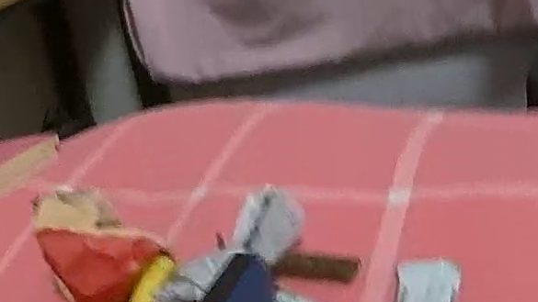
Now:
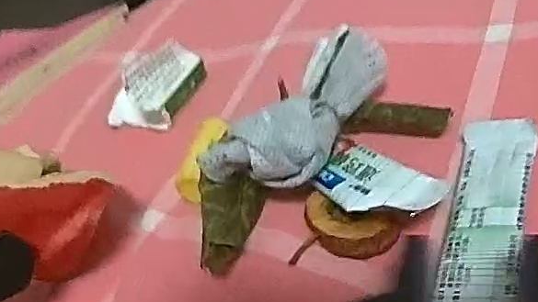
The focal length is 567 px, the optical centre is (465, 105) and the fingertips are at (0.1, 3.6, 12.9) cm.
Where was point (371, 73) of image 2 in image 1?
[291, 229]
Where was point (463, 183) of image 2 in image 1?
out of view
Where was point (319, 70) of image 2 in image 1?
[249, 224]
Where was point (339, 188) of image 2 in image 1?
out of view
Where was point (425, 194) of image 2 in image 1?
out of view
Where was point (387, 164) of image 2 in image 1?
out of view
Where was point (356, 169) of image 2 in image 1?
out of view
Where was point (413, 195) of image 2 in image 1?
out of view
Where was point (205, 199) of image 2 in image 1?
out of view
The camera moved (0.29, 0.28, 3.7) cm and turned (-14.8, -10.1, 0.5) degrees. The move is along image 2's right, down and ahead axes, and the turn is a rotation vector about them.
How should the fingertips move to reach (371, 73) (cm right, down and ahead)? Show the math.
Match in image 1: (291, 229)
Lens distortion: too large to triangulate
Depth by eye ≈ 18.4 cm
Right of the camera = (x - centre x) · depth / focal length = (371 - 465) · 18.4 / 567 = -3.1 cm
Down from the camera = (y - centre y) · depth / focal length = (73 - 105) · 18.4 / 567 = -1.0 cm
From the fingertips = (right, down, depth) - fingertips = (-3.1, -1.0, 18.4) - (0.1, 3.6, 12.9) = (-3.2, -4.6, 5.5) cm
Would closing now pinch that exact spot? no
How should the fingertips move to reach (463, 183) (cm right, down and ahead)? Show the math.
Match in image 1: out of view, so can't triangulate
Depth by eye ≈ 15.9 cm
Right of the camera = (x - centre x) · depth / focal length = (463 - 465) · 15.9 / 567 = -0.1 cm
Down from the camera = (y - centre y) · depth / focal length = (183 - 105) · 15.9 / 567 = 2.2 cm
From the fingertips = (right, down, depth) - fingertips = (-0.1, 2.2, 15.9) - (0.1, 3.6, 12.9) = (-0.2, -1.4, 3.0) cm
Would closing now pinch that exact spot? no
